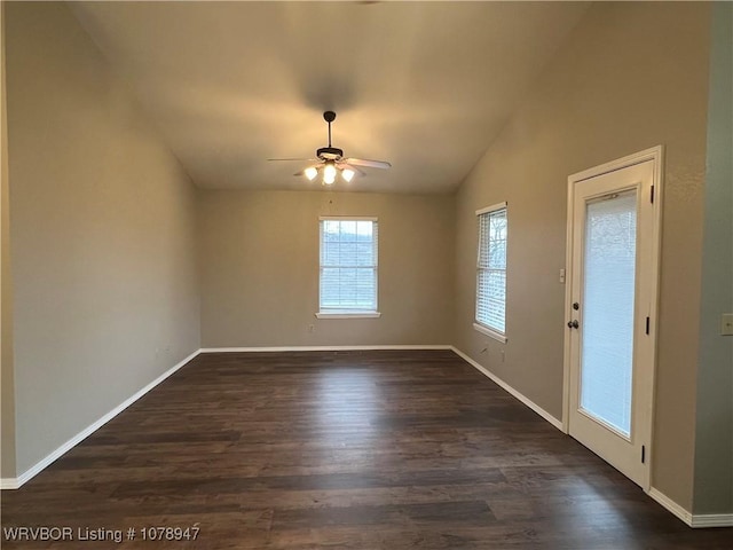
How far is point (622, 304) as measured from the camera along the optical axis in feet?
8.58

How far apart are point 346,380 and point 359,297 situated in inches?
77.0

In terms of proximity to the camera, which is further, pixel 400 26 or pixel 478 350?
pixel 478 350

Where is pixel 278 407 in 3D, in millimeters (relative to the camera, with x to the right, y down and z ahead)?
(-862, 1301, 3744)

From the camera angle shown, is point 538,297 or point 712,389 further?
point 538,297

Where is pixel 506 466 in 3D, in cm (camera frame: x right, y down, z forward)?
(99, 135, 267)

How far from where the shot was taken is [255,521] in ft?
6.88

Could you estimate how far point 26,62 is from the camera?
97.0 inches

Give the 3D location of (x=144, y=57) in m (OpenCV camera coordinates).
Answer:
(-1.95, -1.91, 3.35)

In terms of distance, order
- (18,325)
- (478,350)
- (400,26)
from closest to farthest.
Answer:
(18,325) < (400,26) < (478,350)

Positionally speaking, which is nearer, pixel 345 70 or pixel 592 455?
pixel 592 455

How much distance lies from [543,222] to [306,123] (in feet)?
9.00

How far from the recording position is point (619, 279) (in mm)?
2648

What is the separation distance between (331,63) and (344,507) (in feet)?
11.4

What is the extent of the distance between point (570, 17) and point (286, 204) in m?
4.30

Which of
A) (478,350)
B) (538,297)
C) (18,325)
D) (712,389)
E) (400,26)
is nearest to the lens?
(712,389)

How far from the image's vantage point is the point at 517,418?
138 inches

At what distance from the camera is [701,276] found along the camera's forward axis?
2.04 metres

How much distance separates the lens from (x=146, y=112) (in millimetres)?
4047

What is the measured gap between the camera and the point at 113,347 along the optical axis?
3561 mm

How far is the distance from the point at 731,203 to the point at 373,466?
2.63 m

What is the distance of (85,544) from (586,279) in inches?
142

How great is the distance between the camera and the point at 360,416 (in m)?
3.53
